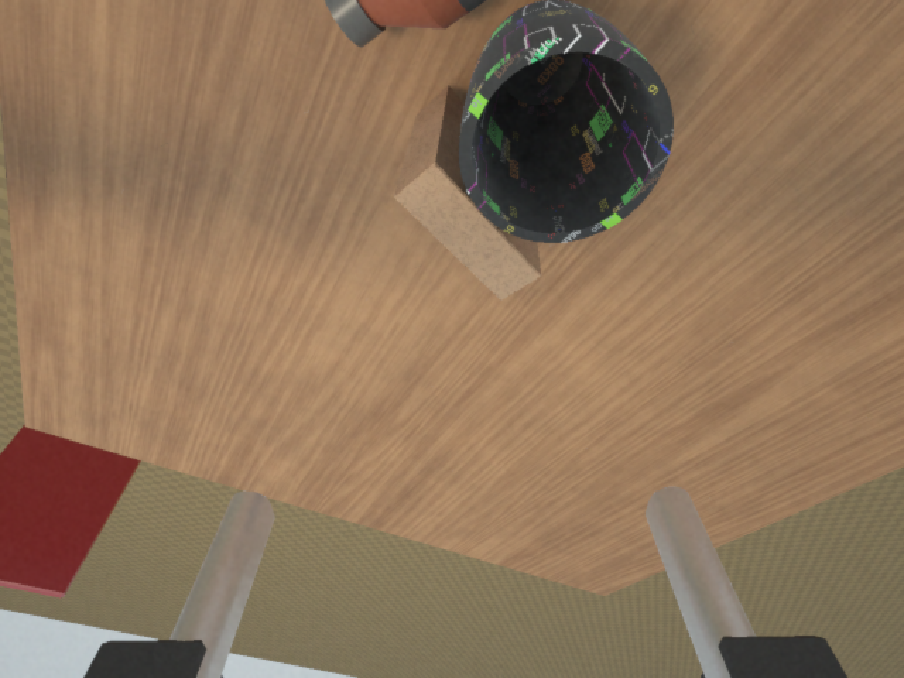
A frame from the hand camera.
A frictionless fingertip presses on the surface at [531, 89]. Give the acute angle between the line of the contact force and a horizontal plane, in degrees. approx. 90°
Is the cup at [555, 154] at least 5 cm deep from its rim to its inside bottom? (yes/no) yes
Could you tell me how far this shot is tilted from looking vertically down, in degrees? approx. 44°
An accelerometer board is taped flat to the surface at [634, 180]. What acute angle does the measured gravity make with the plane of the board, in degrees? approx. 1°
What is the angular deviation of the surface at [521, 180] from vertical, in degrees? approx. 3°
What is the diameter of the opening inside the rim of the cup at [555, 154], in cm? approx. 7 cm
